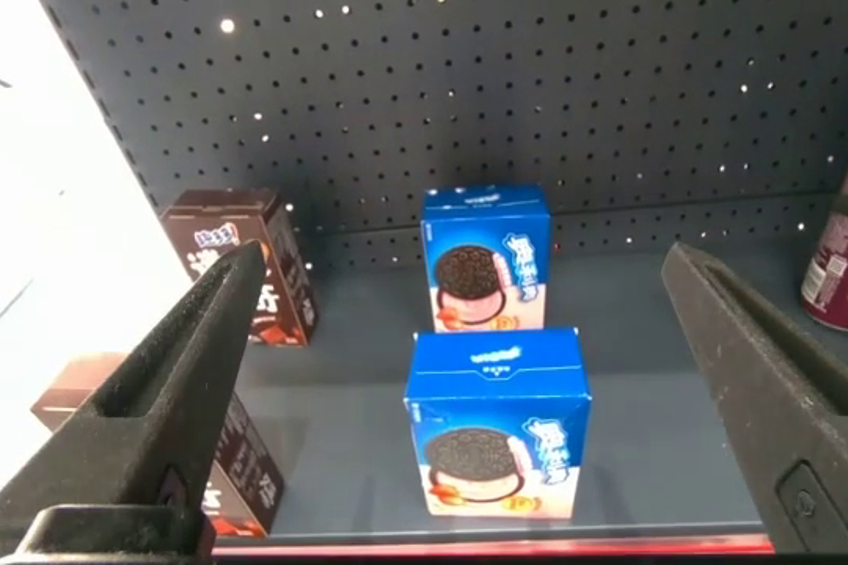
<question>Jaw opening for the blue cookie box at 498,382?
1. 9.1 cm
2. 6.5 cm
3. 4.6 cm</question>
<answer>1.</answer>
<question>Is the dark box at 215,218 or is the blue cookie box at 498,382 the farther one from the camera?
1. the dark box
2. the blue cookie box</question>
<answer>1.</answer>
